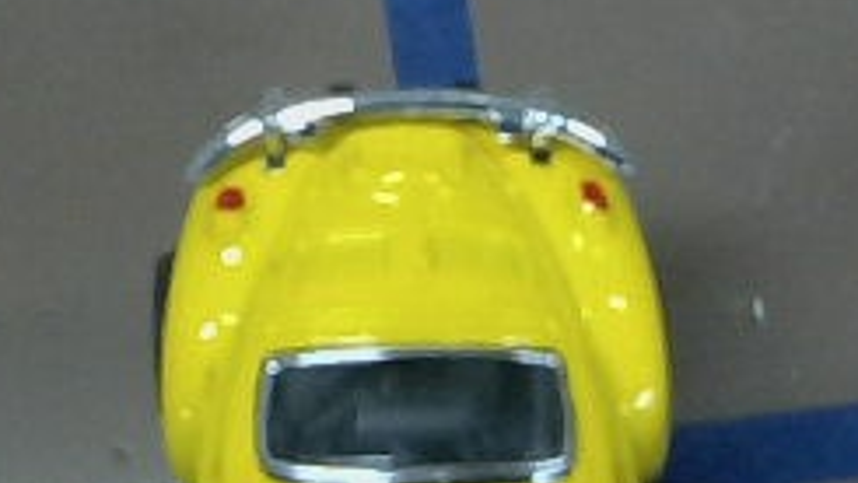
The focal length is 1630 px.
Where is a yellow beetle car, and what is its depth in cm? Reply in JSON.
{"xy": [414, 341], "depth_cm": 14.9}
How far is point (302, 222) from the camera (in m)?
0.161
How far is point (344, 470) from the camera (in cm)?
14.4
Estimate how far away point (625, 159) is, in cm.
18.4
